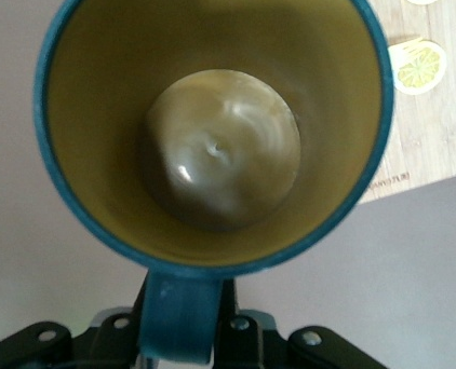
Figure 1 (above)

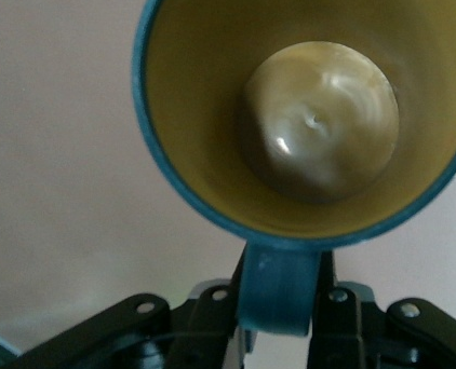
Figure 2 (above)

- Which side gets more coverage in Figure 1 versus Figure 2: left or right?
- right
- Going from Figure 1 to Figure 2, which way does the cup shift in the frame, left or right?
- right
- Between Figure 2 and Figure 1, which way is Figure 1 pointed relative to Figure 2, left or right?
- right
